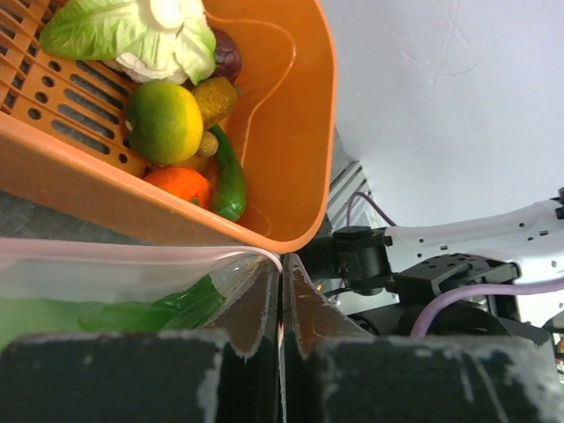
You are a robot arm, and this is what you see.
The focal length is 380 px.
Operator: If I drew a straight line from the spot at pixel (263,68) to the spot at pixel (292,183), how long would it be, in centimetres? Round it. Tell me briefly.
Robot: The spot at pixel (263,68) and the spot at pixel (292,183) are 16 cm apart.
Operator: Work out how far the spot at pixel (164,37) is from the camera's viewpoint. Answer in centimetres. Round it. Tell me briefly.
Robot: The spot at pixel (164,37) has a depth from the camera of 32 cm.
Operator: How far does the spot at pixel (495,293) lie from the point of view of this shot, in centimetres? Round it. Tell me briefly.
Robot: The estimated depth of the spot at pixel (495,293) from the camera is 26 cm.
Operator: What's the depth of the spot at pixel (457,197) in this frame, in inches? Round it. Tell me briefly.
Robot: Looking through the camera, the spot at pixel (457,197) is about 29 in away.
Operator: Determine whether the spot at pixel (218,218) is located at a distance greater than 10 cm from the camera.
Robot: yes
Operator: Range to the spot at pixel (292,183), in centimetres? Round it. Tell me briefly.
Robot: The z-distance from the camera to the spot at pixel (292,183) is 36 cm.
